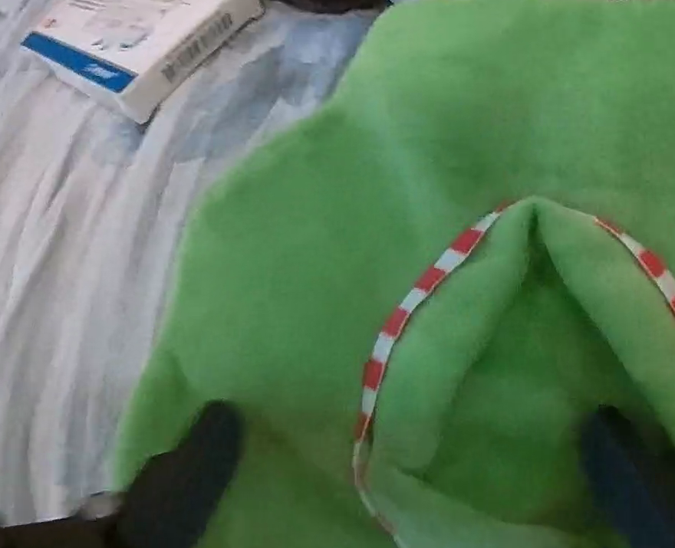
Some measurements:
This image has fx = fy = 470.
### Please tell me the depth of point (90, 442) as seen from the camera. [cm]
About 12 centimetres.

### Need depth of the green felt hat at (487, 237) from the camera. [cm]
Roughly 10 centimetres.

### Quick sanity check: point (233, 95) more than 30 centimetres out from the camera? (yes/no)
No.

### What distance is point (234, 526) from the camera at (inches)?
About 4 inches.

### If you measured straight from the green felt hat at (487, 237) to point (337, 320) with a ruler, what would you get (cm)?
Looks like 4 centimetres.

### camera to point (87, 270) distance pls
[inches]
6 inches or so.

